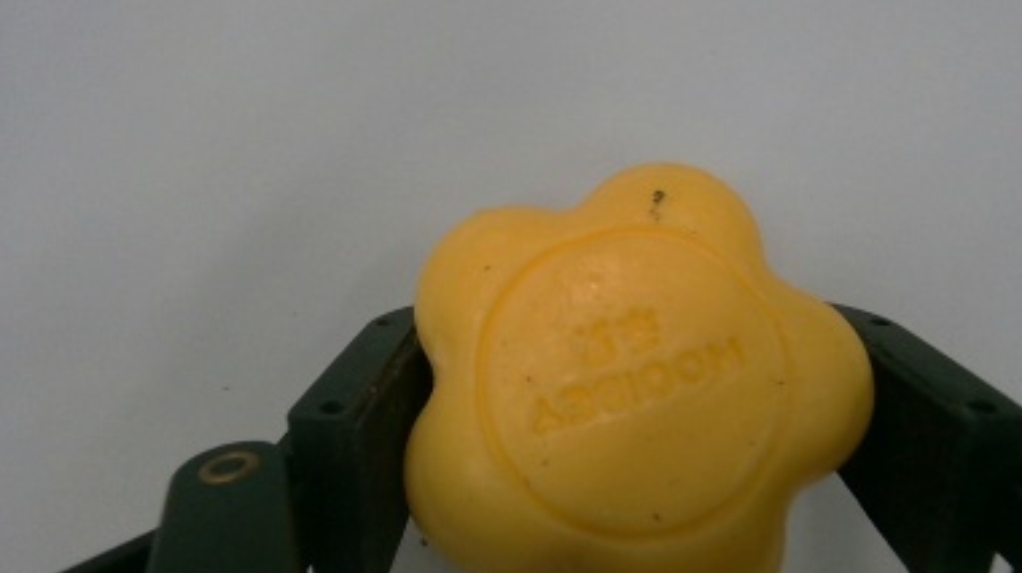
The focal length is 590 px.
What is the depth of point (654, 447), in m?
0.066
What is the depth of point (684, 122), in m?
0.122
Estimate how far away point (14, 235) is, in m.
0.120
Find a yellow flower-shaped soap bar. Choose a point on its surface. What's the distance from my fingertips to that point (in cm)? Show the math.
Where the fingertips would meet: at (612, 348), depth ≈ 11.4 cm
Yellow flower-shaped soap bar: at (652, 396), depth ≈ 6.6 cm
Ahead = object depth - fingertip depth = 6.6 - 11.4 = -4.8 cm
Right of the fingertips ≈ 0.1 cm
Down from the fingertips ≈ 0.2 cm
Distance = √(ahead² + right² + down²) = √((-4.8)² + 0.1² + 0.2²) = 4.8 cm
